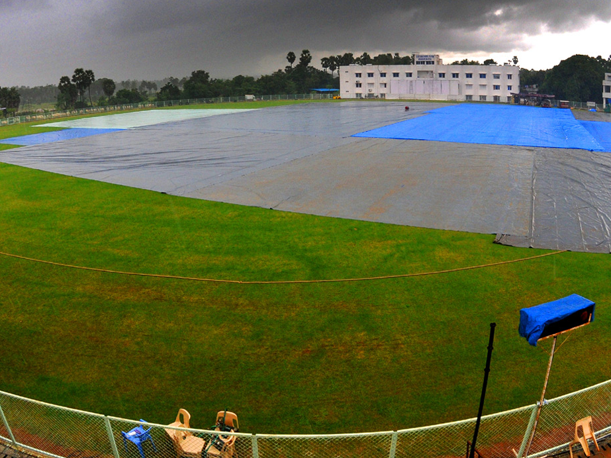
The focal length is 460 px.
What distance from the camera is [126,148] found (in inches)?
1376

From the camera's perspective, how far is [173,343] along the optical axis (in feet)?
35.1

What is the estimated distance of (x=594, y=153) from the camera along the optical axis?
29.1 meters

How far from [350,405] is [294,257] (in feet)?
22.7

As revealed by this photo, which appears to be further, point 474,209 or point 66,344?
point 474,209

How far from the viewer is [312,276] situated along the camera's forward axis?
44.7 ft

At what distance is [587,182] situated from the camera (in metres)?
22.0

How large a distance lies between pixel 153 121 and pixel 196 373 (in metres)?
48.8

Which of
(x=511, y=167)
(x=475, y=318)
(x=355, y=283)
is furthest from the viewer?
(x=511, y=167)

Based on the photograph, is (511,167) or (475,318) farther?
(511,167)

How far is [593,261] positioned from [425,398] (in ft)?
28.6

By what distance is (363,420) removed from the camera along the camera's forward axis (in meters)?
8.13

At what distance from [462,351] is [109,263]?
11.0 m

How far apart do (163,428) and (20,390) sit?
4275 millimetres

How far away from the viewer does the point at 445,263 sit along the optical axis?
14.0 metres

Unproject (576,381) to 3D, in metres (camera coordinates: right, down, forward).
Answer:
(5.28, 2.97, 8.79)

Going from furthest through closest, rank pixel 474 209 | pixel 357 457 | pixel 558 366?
pixel 474 209, pixel 558 366, pixel 357 457

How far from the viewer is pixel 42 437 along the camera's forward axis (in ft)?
26.1

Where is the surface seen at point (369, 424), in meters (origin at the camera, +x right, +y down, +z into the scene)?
(1.12, 3.37, 8.05)

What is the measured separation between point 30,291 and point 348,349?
9.24 meters

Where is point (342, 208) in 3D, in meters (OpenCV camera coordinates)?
(1.58, -0.86, 19.43)

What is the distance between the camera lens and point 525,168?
25.0m
